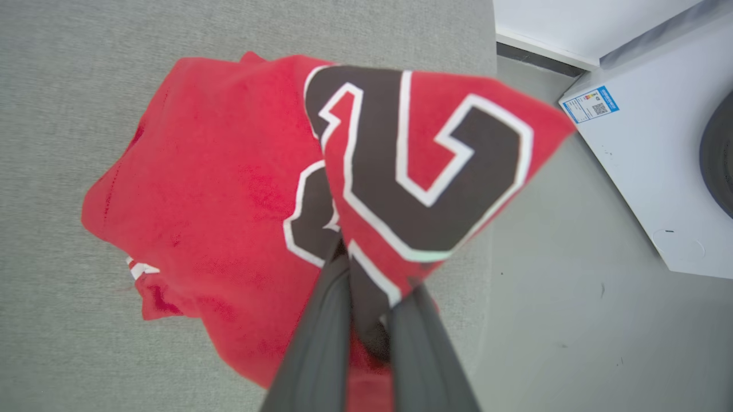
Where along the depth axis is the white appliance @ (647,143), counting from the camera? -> 673 millimeters.
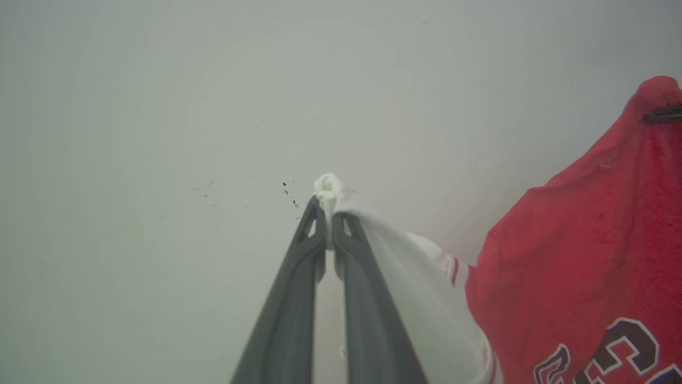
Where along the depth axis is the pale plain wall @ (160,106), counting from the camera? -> 297 millimeters.
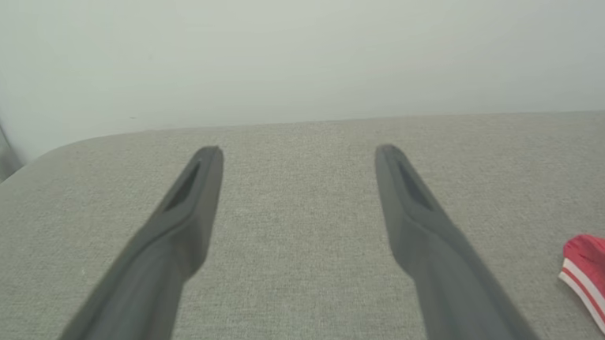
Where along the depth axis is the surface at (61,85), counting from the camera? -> 735 millimeters.
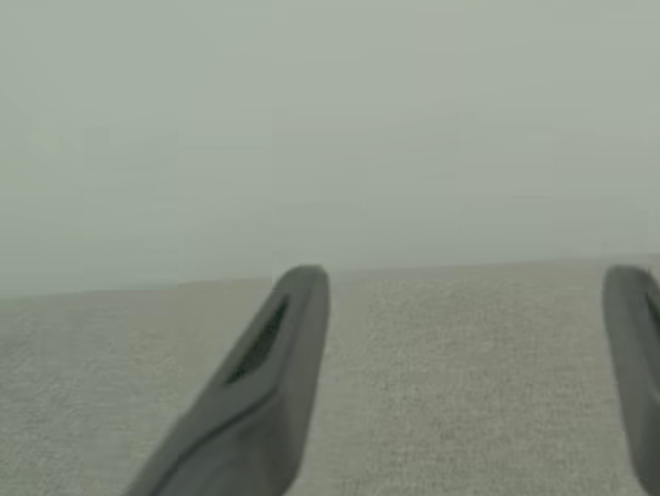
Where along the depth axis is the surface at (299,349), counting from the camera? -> 94 millimeters.
